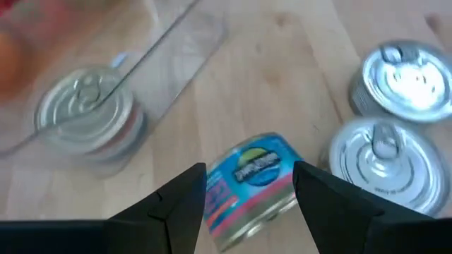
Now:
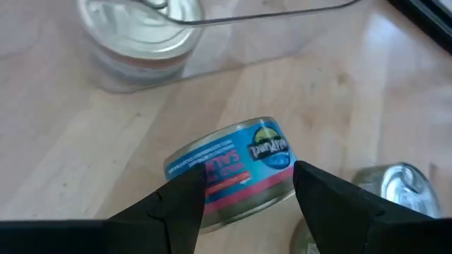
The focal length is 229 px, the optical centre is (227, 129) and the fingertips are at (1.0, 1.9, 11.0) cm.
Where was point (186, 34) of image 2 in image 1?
[123, 96]
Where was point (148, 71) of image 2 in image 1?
[124, 142]
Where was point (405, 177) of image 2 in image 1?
[389, 57]
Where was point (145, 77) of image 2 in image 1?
[126, 147]
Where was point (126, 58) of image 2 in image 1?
[100, 147]
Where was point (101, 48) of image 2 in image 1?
[86, 154]
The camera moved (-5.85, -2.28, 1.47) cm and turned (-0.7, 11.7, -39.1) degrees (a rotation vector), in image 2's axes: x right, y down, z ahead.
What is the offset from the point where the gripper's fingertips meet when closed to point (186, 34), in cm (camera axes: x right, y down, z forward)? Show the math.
Same point in image 1: (123, 96)
Lens distortion: small
With the camera's turn undone = (123, 96) rotated by (0.7, -11.7, 39.1) degrees = (116, 9)
Disparity in x = 116 - 186 = -70 px
Pixels from centre = 116 - 227 = -111 px
Depth = (focal length · move right - pixels from centre · move ahead) / disparity = (229 · (-5.85) - (-111) · 1.47) / (-70) = (-1339.65 - (-163.17)) / (-70) = -1176.48 / (-70) = 16.8 cm
Right of the camera = (x - centre x) · depth / focal length = (186 - 227) · 16.8 / 229 = -3.0 cm
Down from the camera = (y - centre y) · depth / focal length = (34 - 129) · 16.8 / 229 = -7.0 cm
From the fingertips = (right, down, depth) - fingertips = (-3.0, -7.0, 16.8) - (1.0, 1.9, 11.0) = (-4.0, -8.9, 5.8) cm
If I closed now, would that point be between the fingertips? no
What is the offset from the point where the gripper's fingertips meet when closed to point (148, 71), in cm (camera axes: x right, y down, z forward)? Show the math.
Same point in image 1: (124, 142)
Lens distortion: small
With the camera's turn undone = (124, 142) rotated by (0.7, -11.7, 39.1) degrees = (83, 48)
Disparity in x = 83 - 148 = -65 px
Pixels from centre = 83 - 227 = -144 px
Depth = (focal length · move right - pixels from centre · move ahead) / disparity = (229 · (-5.85) - (-144) · 1.47) / (-65) = (-1339.65 - (-211.68)) / (-65) = -1127.97 / (-65) = 17.4 cm
Right of the camera = (x - centre x) · depth / focal length = (148 - 227) · 17.4 / 229 = -6.0 cm
Down from the camera = (y - centre y) · depth / focal length = (71 - 129) · 17.4 / 229 = -4.4 cm
From the fingertips = (right, down, depth) - fingertips = (-6.0, -4.4, 17.4) - (1.0, 1.9, 11.0) = (-7.0, -6.3, 6.4) cm
If I closed now, would that point be between the fingertips? no
